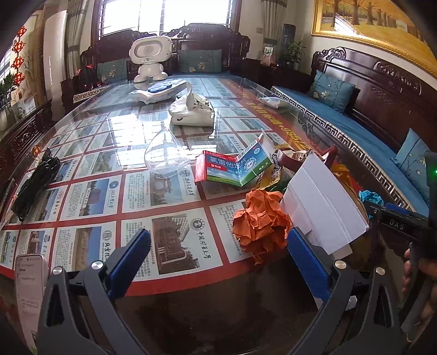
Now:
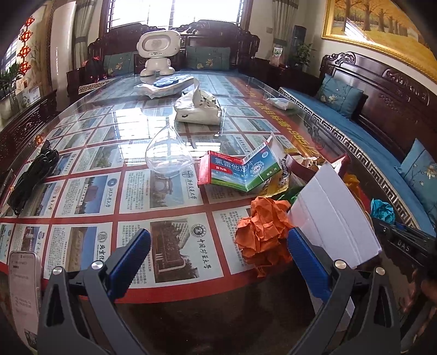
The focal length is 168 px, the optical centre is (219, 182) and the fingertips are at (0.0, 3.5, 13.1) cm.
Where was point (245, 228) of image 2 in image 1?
[240, 218]
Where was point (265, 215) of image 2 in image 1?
[258, 205]
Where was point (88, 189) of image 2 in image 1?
[91, 192]
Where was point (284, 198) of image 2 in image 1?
[276, 189]
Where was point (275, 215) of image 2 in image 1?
[268, 205]
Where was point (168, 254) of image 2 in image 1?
[169, 247]
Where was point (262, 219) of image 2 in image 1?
[256, 209]
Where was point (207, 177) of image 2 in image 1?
[204, 175]
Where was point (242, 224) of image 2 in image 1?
[237, 215]
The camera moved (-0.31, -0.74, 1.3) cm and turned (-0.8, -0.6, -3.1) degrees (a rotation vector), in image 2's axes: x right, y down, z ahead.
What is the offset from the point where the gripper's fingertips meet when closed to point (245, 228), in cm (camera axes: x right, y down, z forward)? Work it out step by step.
Match in image 1: (240, 218)
Lens distortion: too large to triangulate
Depth by eye ≈ 13.8 cm
Right of the camera = (x − centre x) × depth ÷ focal length = (245 − 219) × 13.8 ÷ 168 = 2.1 cm
Down from the camera = (y − centre y) × depth ÷ focal length = (228 − 182) × 13.8 ÷ 168 = 3.8 cm
From the fingertips = (right, down, depth) − fingertips = (2.1, 3.8, 13.8) − (0.0, 3.5, 13.1) = (2.1, 0.3, 0.7) cm
Between the fingers? maybe
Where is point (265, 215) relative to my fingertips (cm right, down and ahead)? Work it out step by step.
Match in image 1: (258, 205)
Lens distortion: too large to triangulate
Depth by eye ≈ 13.9 cm
Right of the camera ≈ 3.9 cm
Down from the camera ≈ 2.9 cm
From the fingertips = (right, down, depth) − fingertips = (3.9, 2.9, 13.9) − (0.0, 3.5, 13.1) = (3.9, -0.6, 0.8) cm
Between the fingers? maybe
